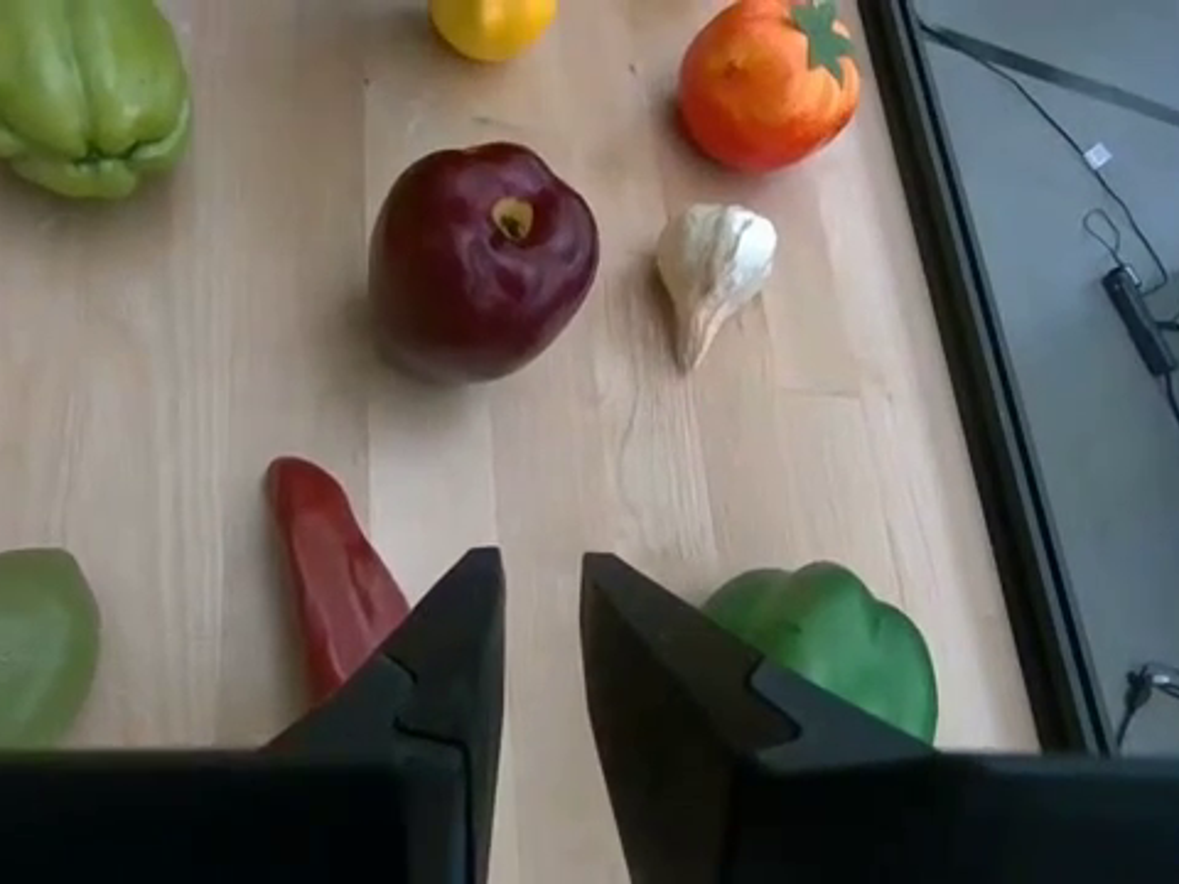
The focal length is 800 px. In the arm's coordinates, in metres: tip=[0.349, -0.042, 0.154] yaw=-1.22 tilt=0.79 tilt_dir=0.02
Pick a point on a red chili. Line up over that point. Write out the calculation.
Red chili: at (354, 605)
Where the gripper would land: (345, 682)
Error right in the image ~ -0.004 m
Error up in the image ~ 0.019 m
Image right, in the arm's axes = (cos(yaw), sin(yaw)) = (cos(-1.22), sin(-1.22)) = (0.344, -0.939)
Image up, in the arm's axes = (-sin(yaw), cos(yaw)) = (0.939, 0.344)
Move = error right * image right + error up * image up = -0.004 * (0.344, -0.939) + 0.019 * (0.939, 0.344) = (0.016, 0.010) m
Goal = tip + move = (0.349, -0.042) + (0.016, 0.010) = (0.365, -0.032) m
Distance to move = sqrt(0.016**2 + 0.010**2) = 0.019 m
Lined up before the move (within 0.02 m)? 0.019 < 0.02, so yes
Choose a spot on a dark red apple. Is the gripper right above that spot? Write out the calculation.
Dark red apple: at (485, 229)
Where the gripper would land: (345, 682)
Error right in the image ~ 0.018 m
Error up in the image ~ 0.120 m
Image right, in the arm's axes = (cos(yaw), sin(yaw)) = (cos(-1.22), sin(-1.22)) = (0.344, -0.939)
Image up, in the arm's axes = (-sin(yaw), cos(yaw)) = (0.939, 0.344)
Move = error right * image right + error up * image up = 0.018 * (0.344, -0.939) + 0.120 * (0.939, 0.344) = (0.119, 0.024) m
Goal = tip + move = (0.349, -0.042) + (0.119, 0.024) = (0.468, -0.018) m
Distance to move = sqrt(0.119**2 + 0.024**2) = 0.121 m
Lined up (within 0.02 m)? 0.121 >= 0.02, so no
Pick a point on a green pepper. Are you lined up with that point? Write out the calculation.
Green pepper: at (806, 615)
Where the gripper would land: (345, 682)
Error right in the image ~ 0.132 m
Error up in the image ~ 0.020 m
Image right, in the arm's axes = (cos(yaw), sin(yaw)) = (cos(-1.22), sin(-1.22)) = (0.344, -0.939)
Image up, in the arm's axes = (-sin(yaw), cos(yaw)) = (0.939, 0.344)
Move = error right * image right + error up * image up = 0.132 * (0.344, -0.939) + 0.020 * (0.939, 0.344) = (0.064, -0.117) m
Goal = tip + move = (0.349, -0.042) + (0.064, -0.117) = (0.413, -0.159) m
Distance to move = sqrt(0.064**2 + (-0.117)**2) = 0.133 m
Lined up (within 0.02 m)? 0.133 >= 0.02, so no
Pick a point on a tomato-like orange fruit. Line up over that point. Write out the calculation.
Tomato-like orange fruit: at (770, 74)
Where the gripper would land: (345, 682)
Error right in the image ~ 0.155 m
Error up in the image ~ 0.251 m
Image right, in the arm's axes = (cos(yaw), sin(yaw)) = (cos(-1.22), sin(-1.22)) = (0.344, -0.939)
Image up, in the arm's axes = (-sin(yaw), cos(yaw)) = (0.939, 0.344)
Move = error right * image right + error up * image up = 0.155 * (0.344, -0.939) + 0.251 * (0.939, 0.344) = (0.289, -0.059) m
Goal = tip + move = (0.349, -0.042) + (0.289, -0.059) = (0.638, -0.101) m
Distance to move = sqrt(0.289**2 + (-0.059)**2) = 0.295 m
Lined up before the move (within 0.02 m)? 0.295 >= 0.02, so no
